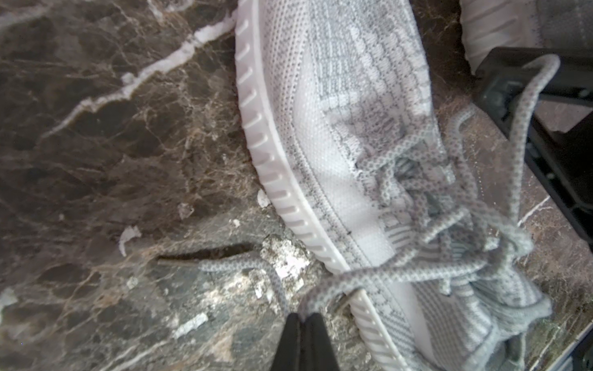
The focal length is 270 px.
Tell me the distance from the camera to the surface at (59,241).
Somewhere near 4.4 inches.
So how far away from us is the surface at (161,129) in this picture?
Depth: 4.6 inches.
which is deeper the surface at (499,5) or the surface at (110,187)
The surface at (499,5), it's more distant.
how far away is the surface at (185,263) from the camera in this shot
Around 5.1 inches.
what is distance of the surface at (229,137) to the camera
About 5.0 inches.
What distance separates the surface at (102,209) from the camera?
4.5 inches.
